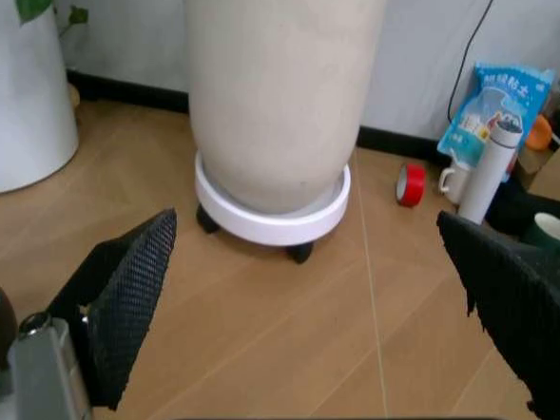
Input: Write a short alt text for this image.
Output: A gripper's view of a large pot on a rolling stand beside a wall.
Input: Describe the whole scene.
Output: A big cream pot on a white stand with black casters stands near a pale wall with a black baseboard, and part of a white planter with green leaves is at the left. On the right, a red roll that looks like tape, a white mug, a white bottle and a blue bag are on the floor. Dark gripper fingers reach in from both sides of the view.
Input: How far off is the spot at (329, 378) from whoever took this picture? Use centimeters.
Output: 55.7
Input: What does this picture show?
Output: A large cream-coloured pot sits on a white wheeled stand on a wood-look floor, with black gripper fingers on both sides and a few small items near the wall.
Input: For the big white pot @ (272, 88) and the spot at (428, 28), which is farther from the camera?
Output: spot at (428, 28)
